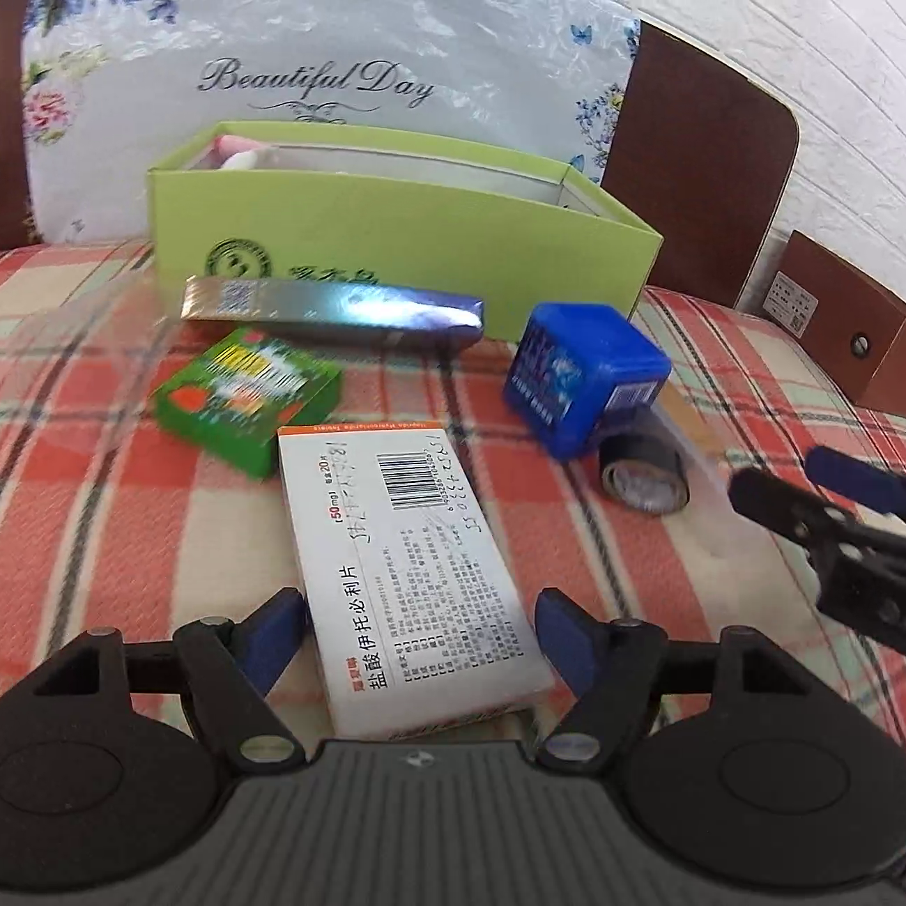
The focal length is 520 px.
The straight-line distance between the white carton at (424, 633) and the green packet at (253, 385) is 12 cm.
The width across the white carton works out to 6 cm.
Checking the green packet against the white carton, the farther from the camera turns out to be the green packet.
